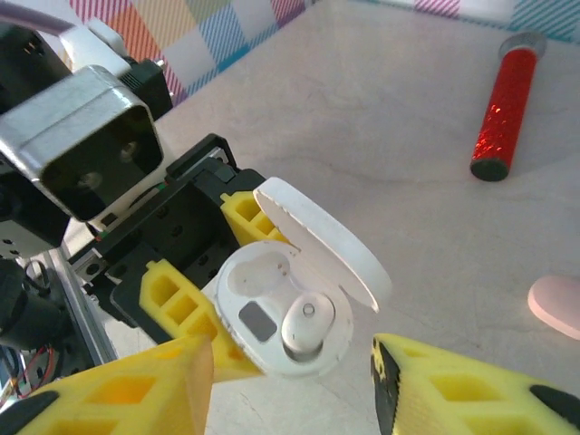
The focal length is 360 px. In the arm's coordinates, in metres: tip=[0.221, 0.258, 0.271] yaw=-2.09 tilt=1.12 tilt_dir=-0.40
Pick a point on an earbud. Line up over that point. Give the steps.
Earbud: pixel (309, 319)
Where the gripper would land: (315, 380)
Gap right in the picture: about 0.001 m
Gap up in the picture: about 0.018 m
Picture right, in the arm's axes = (cos(yaw), sin(yaw)) = (cos(-2.09), sin(-2.09)) = (-0.496, -0.868)
Picture up, in the arm's axes = (-sin(yaw), cos(yaw)) = (0.868, -0.496)
Move = gap right * picture right + gap up * picture up = 0.001 * (-0.496, -0.868) + 0.018 * (0.868, -0.496) = (0.015, -0.010) m
Goal = tip + move = (0.221, 0.258) + (0.015, -0.010) = (0.236, 0.248) m
Distance to move = sqrt(0.015^2 + (-0.010)^2) = 0.018 m
Lined up before moving (within 0.02 m)? 0.018 < 0.02, so yes
